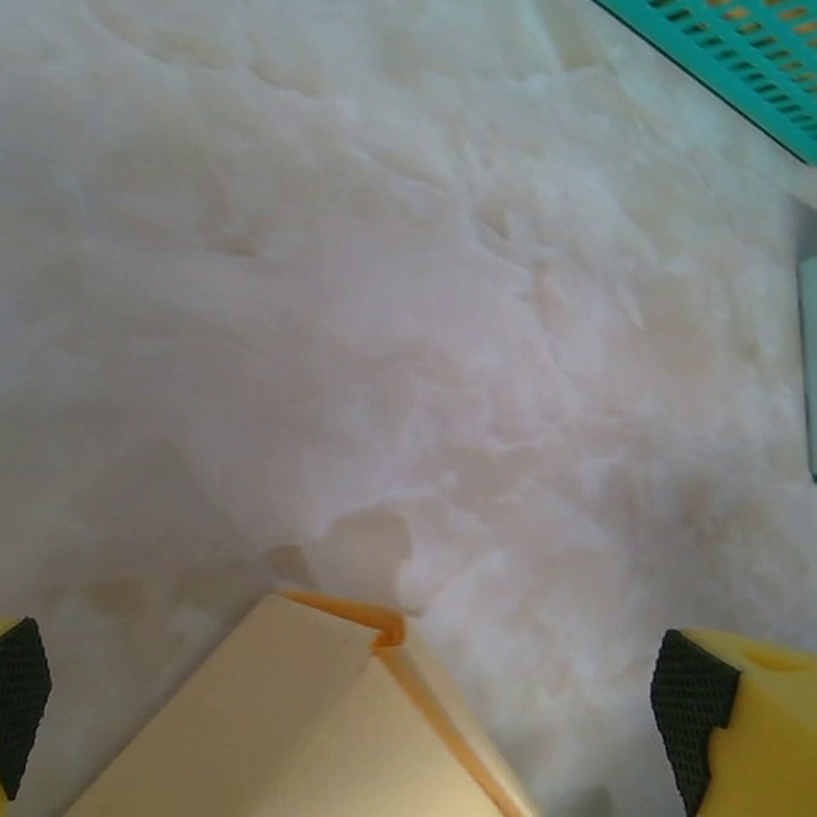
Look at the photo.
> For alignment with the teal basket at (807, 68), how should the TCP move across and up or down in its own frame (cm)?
right by 17.2 centimeters, up by 7.9 centimeters
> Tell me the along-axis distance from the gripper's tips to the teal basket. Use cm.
approx. 21.3 centimeters
